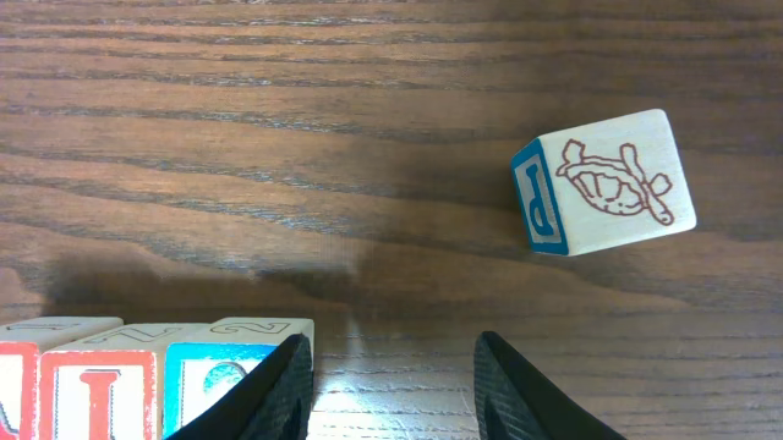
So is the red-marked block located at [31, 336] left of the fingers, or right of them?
Should be left.
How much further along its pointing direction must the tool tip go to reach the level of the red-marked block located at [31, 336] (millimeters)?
Looks like 7 mm.
